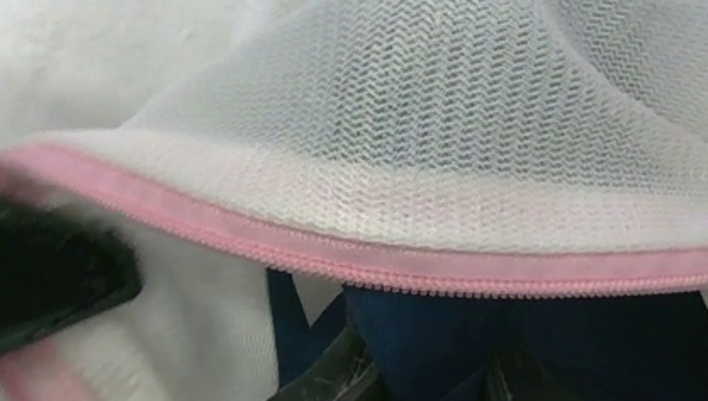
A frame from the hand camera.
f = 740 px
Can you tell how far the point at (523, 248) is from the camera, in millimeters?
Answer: Estimated at 89 millimeters.
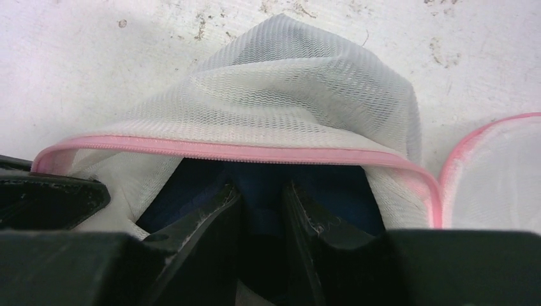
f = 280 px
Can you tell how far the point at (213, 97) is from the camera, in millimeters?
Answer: Estimated at 111 millimeters.
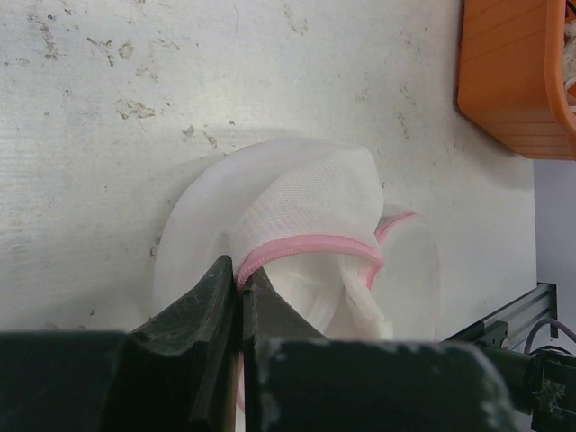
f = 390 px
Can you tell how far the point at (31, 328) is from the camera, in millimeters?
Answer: Estimated at 174 millimeters.
